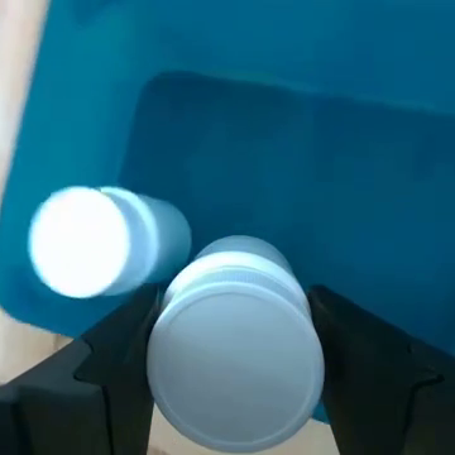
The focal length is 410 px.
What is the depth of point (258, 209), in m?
0.186
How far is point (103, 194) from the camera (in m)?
0.126
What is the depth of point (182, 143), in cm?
19.5
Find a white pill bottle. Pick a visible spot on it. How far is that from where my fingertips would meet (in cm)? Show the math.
Where the fingertips would meet: pixel (233, 303), depth ≈ 11.0 cm
White pill bottle: pixel (230, 348), depth ≈ 7.8 cm
Forward = object depth - fingertip depth = 7.8 - 11.0 = -3.2 cm
Right of the fingertips ≈ -0.3 cm
Down from the fingertips ≈ 0.3 cm
Total distance = √(forward² + right² + down²) = √((-3.2)² + (-0.3)² + 0.3²) = 3.2 cm
